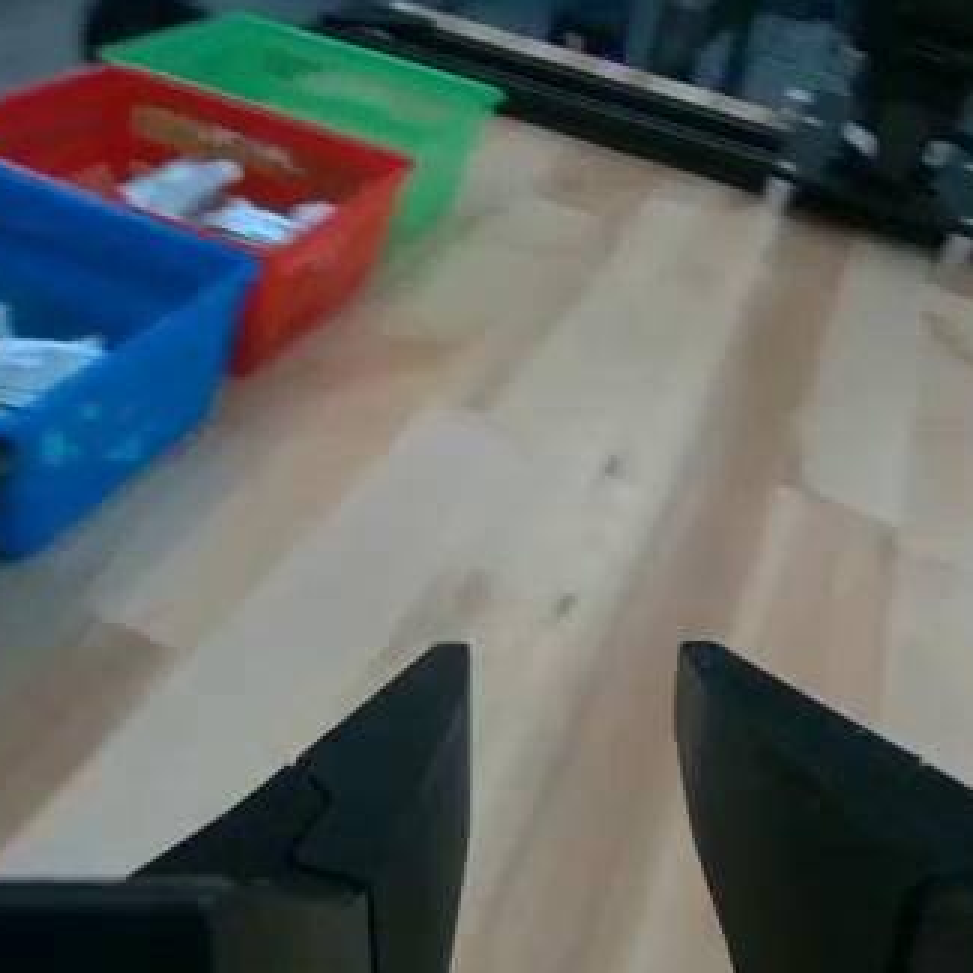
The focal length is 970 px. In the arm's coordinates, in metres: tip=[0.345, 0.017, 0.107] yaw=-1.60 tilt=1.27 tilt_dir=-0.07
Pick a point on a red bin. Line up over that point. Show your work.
Red bin: pixel (88, 127)
Going straight down, the gripper lands: below the image
Error right in the image ~ -0.176 m
Error up in the image ~ 0.352 m
Image right, in the arm's axes = (cos(yaw), sin(yaw)) = (cos(-1.60), sin(-1.60)) = (-0.029, -1.000)
Image up, in the arm's axes = (-sin(yaw), cos(yaw)) = (1.000, -0.029)
Move = error right * image right + error up * image up = -0.176 * (-0.029, -1.000) + 0.352 * (1.000, -0.029) = (0.357, 0.166) m
Goal = tip + move = (0.345, 0.017) + (0.357, 0.166) = (0.702, 0.183) m
Length of the move = sqrt(0.357**2 + 0.166**2) = 0.394 m
Lined up before the move (within 0.02 m)? 0.394 >= 0.02, so no
